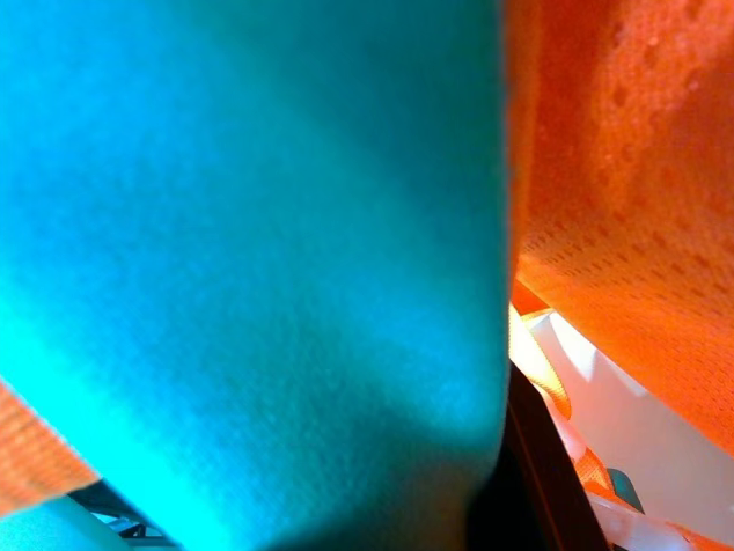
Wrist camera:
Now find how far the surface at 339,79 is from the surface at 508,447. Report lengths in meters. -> 0.052 m
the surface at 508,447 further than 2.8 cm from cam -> yes
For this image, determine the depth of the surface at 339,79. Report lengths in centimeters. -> 4.1 cm
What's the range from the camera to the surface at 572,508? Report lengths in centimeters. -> 6.0 cm
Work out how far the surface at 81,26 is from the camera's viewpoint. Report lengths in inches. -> 1.1 in
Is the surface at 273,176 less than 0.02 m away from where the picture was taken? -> no
